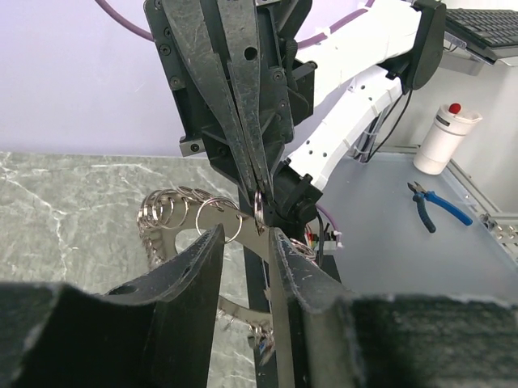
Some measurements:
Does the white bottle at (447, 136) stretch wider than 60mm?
Yes.
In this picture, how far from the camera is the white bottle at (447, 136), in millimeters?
735mm.
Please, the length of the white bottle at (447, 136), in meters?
0.166m.
